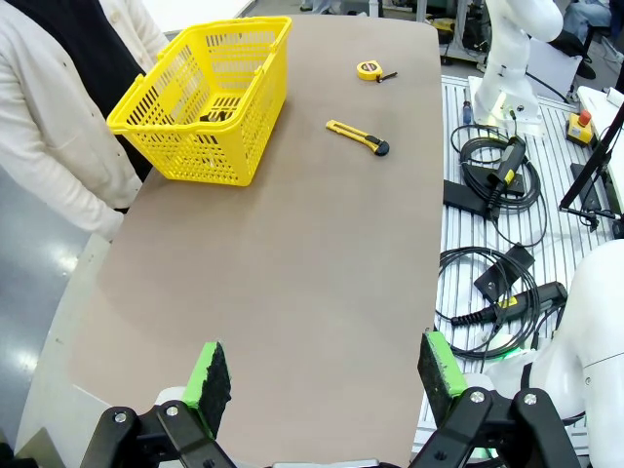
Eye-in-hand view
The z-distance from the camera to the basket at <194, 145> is 530 millimetres.
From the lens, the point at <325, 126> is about 712 millimetres away.
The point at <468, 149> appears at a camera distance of 824 millimetres.
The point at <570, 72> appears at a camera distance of 1577 millimetres.
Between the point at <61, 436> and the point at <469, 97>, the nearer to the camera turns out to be the point at <469, 97>.
